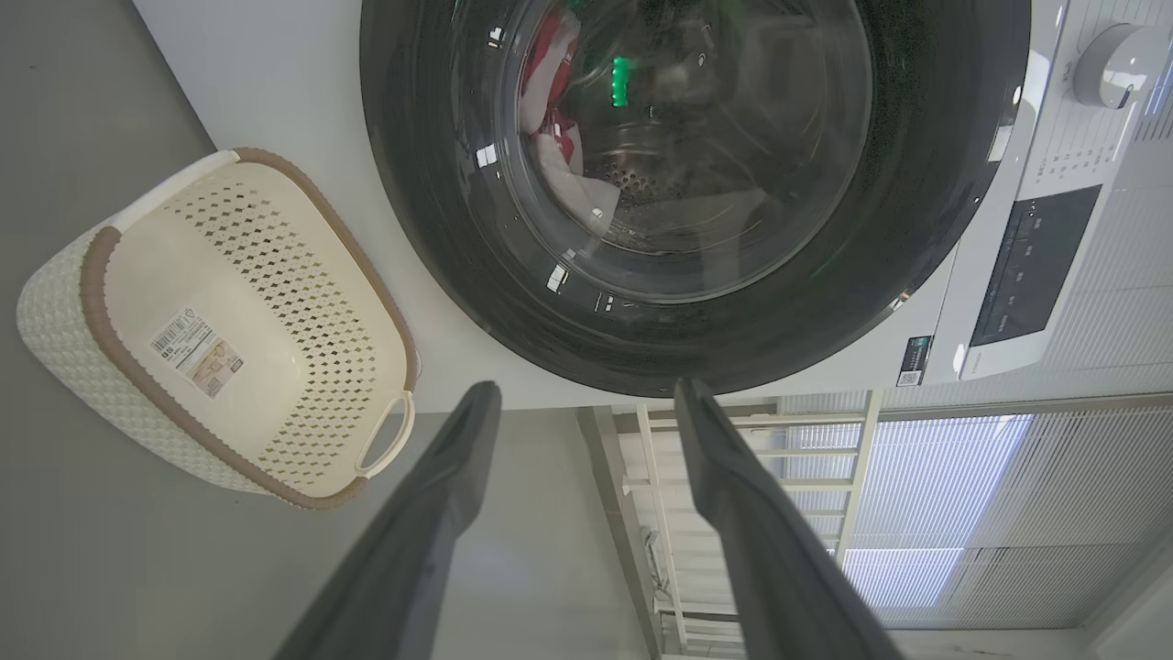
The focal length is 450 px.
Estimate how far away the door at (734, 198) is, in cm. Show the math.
Real size ~ 47.2 cm
Edges: (389, 198), (984, 198)
Size in the image = 984 - 389 = 595 px
Distance = focal length * real size / size in the image = 450 * 47.2 / 595 = 35.7 cm
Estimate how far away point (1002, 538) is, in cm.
189.3
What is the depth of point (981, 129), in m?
0.29
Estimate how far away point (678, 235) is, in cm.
47.3
